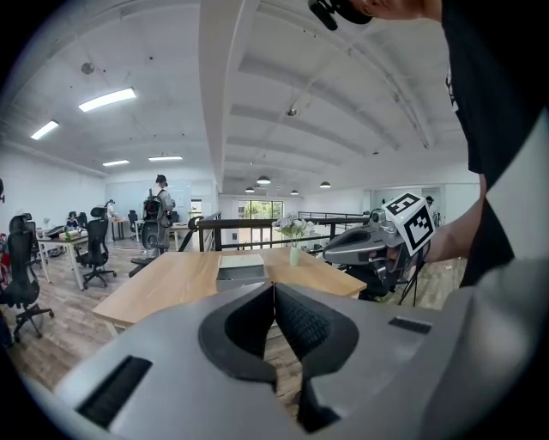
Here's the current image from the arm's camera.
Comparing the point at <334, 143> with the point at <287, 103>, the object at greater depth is the point at <334, 143>.
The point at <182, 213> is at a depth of 4.53 m.
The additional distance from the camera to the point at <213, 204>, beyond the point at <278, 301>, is 4.96 m.
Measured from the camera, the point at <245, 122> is 3.29 m away.
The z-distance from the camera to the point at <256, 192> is 6.88 m.
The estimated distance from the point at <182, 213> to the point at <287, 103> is 5.18 m.
